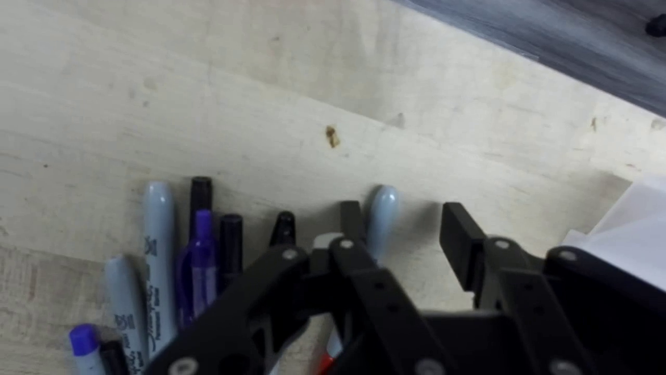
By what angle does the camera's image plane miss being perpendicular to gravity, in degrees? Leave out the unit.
21
